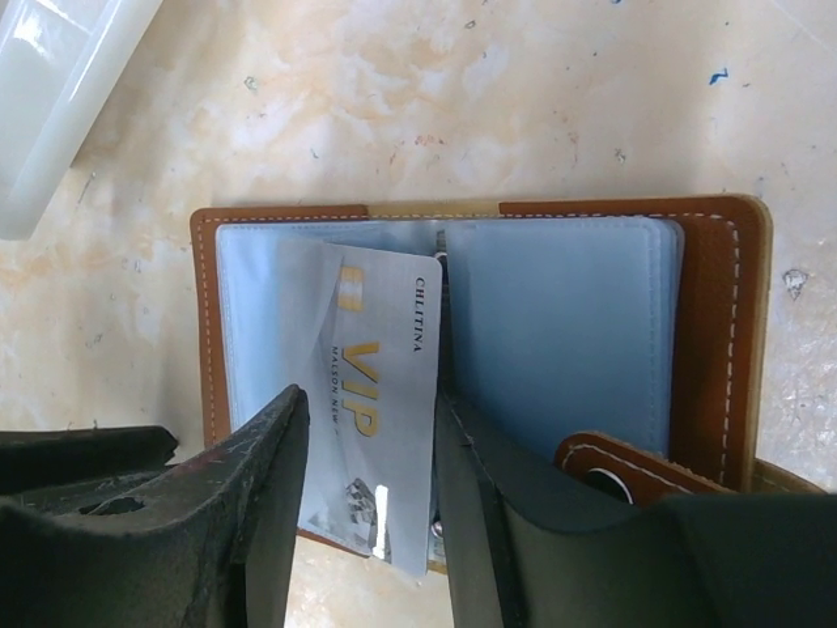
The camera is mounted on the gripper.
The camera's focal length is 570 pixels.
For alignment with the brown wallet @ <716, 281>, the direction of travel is right.
